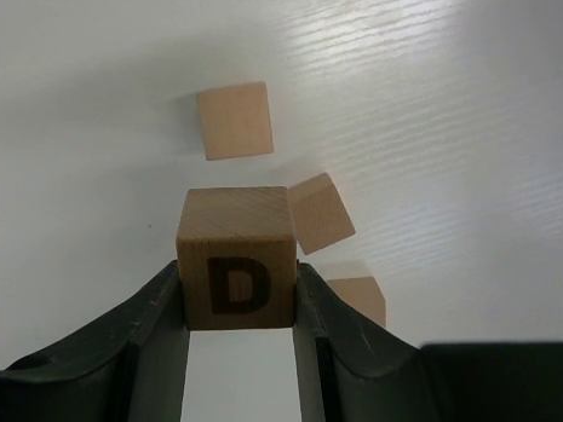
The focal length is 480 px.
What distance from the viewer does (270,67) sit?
0.251 meters

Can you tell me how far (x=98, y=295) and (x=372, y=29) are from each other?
0.220 meters

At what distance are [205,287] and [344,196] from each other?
0.166m

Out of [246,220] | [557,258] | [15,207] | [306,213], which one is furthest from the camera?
[557,258]

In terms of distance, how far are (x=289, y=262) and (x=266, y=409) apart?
0.762 feet

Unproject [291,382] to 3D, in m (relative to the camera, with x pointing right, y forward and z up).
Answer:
(0.006, 0.310, -0.112)

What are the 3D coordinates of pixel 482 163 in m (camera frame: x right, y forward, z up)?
(0.113, 0.271, 0.027)

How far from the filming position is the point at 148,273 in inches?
11.18

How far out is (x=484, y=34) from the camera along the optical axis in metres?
0.250

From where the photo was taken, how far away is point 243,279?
11.8cm

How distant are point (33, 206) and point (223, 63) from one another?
0.138m

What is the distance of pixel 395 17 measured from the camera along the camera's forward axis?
24.6 cm

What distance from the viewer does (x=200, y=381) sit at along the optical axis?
0.308 m

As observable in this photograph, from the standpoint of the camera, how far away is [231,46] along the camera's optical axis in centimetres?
24.7

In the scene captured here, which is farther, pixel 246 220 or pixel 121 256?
pixel 121 256

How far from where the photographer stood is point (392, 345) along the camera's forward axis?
0.080 m

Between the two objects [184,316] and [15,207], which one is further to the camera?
[15,207]

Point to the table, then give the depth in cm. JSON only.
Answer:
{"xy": [17, 102], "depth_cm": 25.1}
